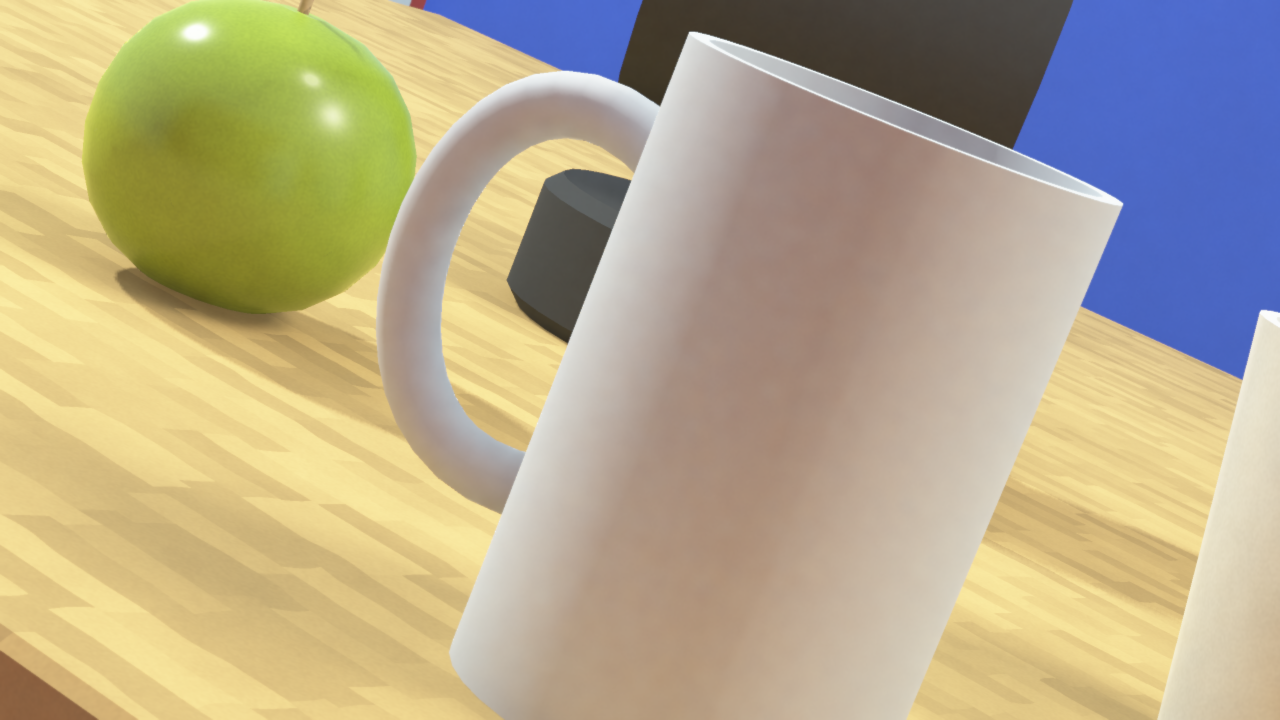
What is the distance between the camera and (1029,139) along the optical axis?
4.316 feet

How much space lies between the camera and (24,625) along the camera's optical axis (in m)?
0.346

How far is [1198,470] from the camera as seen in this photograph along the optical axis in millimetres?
901

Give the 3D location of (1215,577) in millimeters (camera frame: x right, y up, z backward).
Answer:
(98, -37, -476)

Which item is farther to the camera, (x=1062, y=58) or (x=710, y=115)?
(x=1062, y=58)

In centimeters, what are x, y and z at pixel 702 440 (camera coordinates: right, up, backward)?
(0.8, -1.1, -36.9)

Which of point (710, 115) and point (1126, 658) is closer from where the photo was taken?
point (710, 115)

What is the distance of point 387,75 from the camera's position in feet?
1.850

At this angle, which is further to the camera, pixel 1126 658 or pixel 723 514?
pixel 1126 658

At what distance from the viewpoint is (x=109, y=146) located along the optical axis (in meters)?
0.546

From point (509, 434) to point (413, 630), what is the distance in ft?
0.509

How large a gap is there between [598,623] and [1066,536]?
0.334m

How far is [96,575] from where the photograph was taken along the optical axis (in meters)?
0.376

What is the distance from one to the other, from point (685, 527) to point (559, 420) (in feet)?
0.091

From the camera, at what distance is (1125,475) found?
828mm

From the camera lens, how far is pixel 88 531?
393 millimetres

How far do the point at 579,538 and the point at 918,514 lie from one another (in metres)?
0.046

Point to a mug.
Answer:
[744,391]
